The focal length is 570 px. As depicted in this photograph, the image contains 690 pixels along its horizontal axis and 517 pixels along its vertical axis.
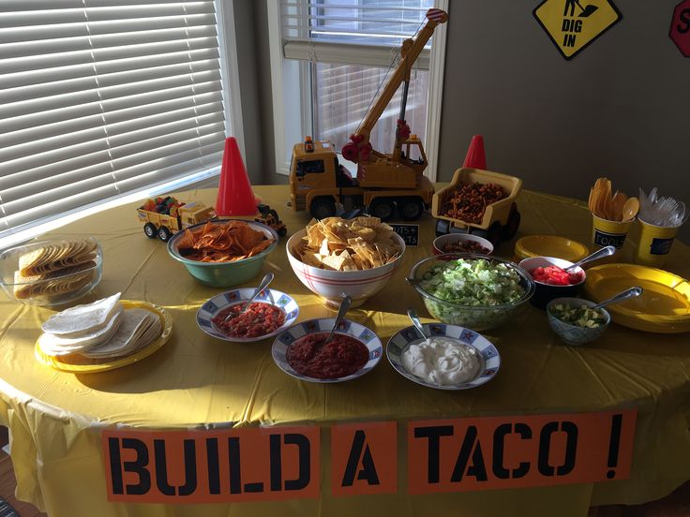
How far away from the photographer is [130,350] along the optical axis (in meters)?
1.18

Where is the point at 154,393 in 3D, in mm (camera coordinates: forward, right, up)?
(1102, -371, -264)

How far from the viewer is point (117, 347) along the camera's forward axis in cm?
117

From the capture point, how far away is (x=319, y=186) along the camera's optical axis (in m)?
1.92

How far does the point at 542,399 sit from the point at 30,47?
7.64 feet

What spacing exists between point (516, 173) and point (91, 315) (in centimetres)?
204

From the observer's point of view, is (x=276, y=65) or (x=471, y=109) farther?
(x=276, y=65)

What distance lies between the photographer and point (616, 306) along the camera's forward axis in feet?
4.30

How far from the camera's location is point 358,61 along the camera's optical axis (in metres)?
2.84

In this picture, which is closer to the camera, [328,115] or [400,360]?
[400,360]

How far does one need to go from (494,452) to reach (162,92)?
2.48m

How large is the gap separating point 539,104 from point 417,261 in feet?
4.10

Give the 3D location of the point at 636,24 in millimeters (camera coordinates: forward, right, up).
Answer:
(2180, 1121, 901)

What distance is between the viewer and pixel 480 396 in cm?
110

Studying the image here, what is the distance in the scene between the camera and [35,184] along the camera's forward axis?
2436 millimetres

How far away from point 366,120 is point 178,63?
143cm

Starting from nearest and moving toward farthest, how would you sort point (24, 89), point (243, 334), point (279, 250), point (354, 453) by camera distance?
1. point (354, 453)
2. point (243, 334)
3. point (279, 250)
4. point (24, 89)

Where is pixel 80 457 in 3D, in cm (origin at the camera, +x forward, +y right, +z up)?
(108, -50, -38)

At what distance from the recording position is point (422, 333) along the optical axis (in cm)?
122

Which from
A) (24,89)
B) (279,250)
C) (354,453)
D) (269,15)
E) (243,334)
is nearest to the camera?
(354,453)

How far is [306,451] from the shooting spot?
1.05 metres

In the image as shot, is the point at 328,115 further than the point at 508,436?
Yes

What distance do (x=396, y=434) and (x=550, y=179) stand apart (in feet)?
6.19
